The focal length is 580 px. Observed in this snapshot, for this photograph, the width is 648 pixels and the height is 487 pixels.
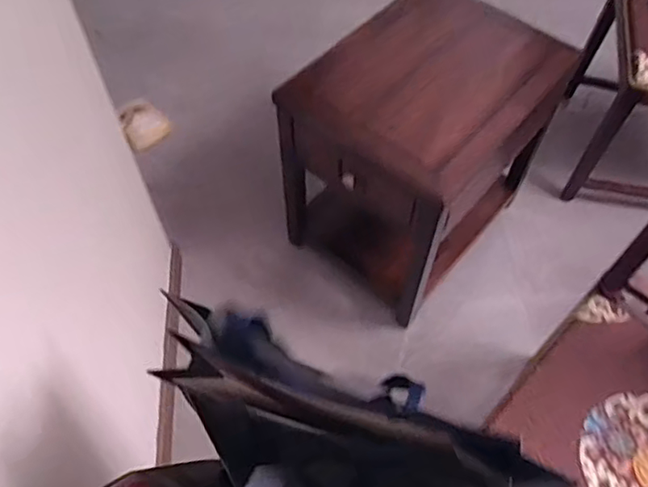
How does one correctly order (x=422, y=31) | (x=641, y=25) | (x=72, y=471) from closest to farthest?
1. (x=72, y=471)
2. (x=422, y=31)
3. (x=641, y=25)

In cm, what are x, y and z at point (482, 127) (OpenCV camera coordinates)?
(31.1, -22.7, 111.8)

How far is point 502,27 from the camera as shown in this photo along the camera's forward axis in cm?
129.9

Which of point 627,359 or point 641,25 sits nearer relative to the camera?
point 627,359

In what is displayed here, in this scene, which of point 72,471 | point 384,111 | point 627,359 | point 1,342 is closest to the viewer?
point 1,342

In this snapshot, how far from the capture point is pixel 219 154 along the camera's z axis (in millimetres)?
1913

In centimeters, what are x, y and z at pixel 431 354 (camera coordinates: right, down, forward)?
(31.9, 32.5, 171.1)

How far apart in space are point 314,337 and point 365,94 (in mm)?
695

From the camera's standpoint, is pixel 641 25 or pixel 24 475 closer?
pixel 24 475

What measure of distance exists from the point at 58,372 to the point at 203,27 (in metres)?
1.518

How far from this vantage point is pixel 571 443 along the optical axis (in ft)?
2.863

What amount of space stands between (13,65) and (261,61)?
1.257 metres

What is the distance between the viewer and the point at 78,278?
899 mm

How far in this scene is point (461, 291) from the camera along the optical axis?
66.78 inches

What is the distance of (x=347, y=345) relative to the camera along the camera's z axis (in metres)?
1.561

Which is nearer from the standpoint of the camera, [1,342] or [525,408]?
[1,342]

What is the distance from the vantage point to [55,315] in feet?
2.672

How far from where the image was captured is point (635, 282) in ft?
3.249

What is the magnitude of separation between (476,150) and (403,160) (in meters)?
0.158

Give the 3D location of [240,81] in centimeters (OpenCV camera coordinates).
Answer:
(-27.2, -53.3, 193.9)

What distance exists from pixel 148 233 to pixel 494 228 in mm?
944

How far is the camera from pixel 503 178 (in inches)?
62.31

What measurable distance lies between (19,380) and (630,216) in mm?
1531
